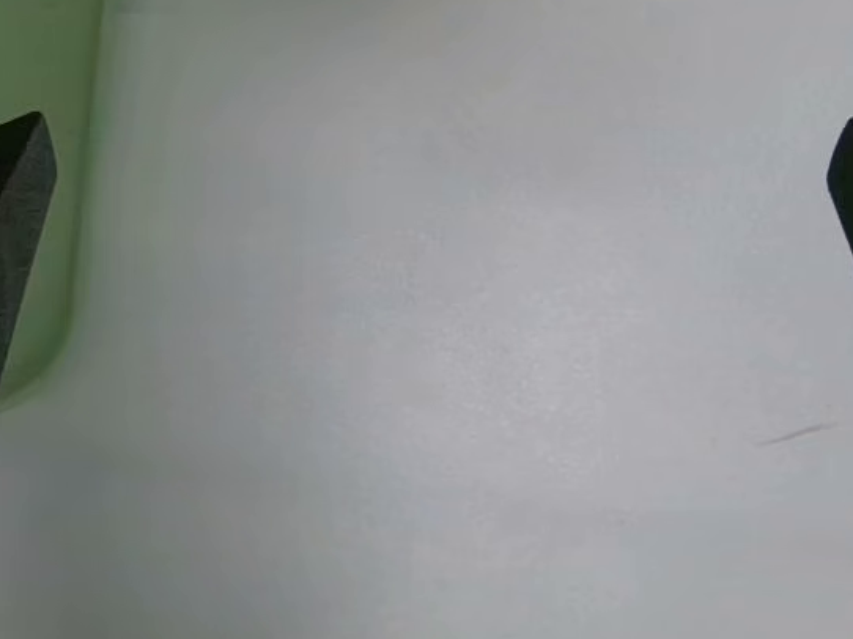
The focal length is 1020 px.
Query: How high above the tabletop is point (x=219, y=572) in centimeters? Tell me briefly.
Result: Measured up from the tabletop, point (x=219, y=572) is at 0.0cm.
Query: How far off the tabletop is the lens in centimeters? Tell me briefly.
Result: The lens's height over the tabletop is 27.0cm.
